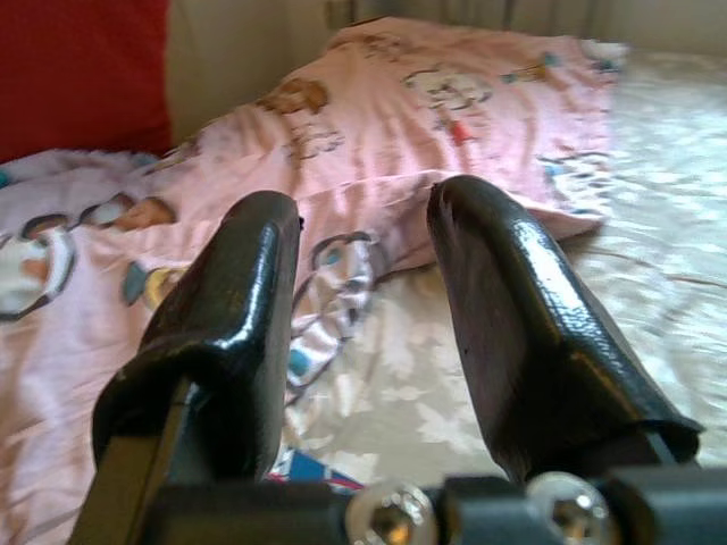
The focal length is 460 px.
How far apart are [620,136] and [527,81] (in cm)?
23.1

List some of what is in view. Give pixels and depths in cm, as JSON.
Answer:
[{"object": "blanket", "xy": [376, 125], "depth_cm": 80.5}]

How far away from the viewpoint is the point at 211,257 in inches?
2.80

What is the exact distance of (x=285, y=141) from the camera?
758 mm

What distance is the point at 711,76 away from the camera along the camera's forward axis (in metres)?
0.961

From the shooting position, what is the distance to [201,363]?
6.6 cm

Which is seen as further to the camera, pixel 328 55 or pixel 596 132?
pixel 328 55

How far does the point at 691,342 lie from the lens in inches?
19.04

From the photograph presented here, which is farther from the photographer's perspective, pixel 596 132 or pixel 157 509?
pixel 596 132

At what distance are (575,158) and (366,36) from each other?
61.1 centimetres

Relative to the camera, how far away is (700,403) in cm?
43.1

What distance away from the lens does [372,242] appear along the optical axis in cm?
50.3

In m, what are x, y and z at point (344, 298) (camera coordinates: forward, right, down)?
(0.477, -0.018, 0.031)

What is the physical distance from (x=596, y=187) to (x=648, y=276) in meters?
0.171

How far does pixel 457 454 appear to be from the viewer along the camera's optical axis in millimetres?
396

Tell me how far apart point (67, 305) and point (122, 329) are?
5.4cm

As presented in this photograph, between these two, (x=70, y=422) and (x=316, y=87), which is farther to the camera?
(x=316, y=87)

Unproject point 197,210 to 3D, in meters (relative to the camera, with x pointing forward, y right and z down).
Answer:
(0.609, -0.221, -0.078)
